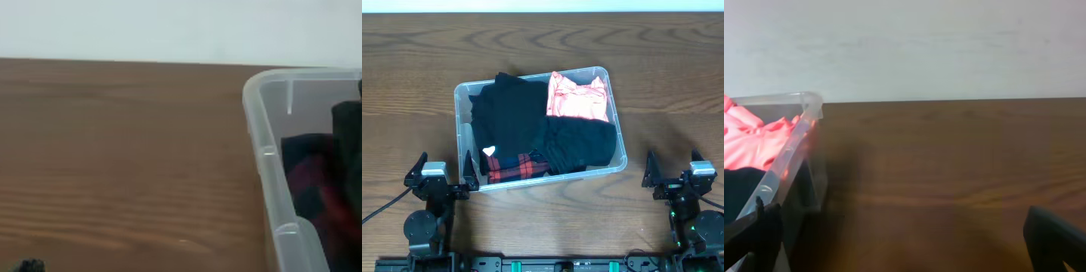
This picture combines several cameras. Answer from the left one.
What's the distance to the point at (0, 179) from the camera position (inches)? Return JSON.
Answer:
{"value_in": 16.7}
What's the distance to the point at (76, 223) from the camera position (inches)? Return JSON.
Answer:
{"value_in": 14.3}
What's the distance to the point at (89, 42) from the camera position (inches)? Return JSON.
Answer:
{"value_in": 25.1}
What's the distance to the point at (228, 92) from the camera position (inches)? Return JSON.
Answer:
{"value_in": 21.4}
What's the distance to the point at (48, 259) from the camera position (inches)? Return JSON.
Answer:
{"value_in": 13.2}
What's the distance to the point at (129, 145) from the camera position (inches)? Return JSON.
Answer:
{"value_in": 18.0}
